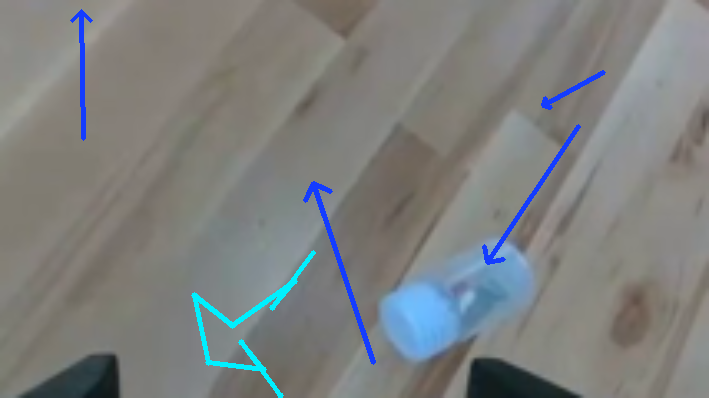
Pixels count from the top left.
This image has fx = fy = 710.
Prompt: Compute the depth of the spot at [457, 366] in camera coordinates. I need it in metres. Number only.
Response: 0.329

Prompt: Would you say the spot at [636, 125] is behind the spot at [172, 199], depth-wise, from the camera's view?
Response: Yes

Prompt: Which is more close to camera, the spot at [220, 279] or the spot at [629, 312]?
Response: spot at [220, 279]

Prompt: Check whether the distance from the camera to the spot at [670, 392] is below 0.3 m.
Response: No

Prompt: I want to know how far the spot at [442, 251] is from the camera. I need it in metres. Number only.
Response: 0.346

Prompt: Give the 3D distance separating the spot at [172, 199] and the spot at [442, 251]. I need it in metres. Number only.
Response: 0.130

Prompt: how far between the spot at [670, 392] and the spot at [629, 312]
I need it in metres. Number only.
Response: 0.044

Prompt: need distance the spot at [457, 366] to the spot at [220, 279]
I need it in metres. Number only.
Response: 0.116

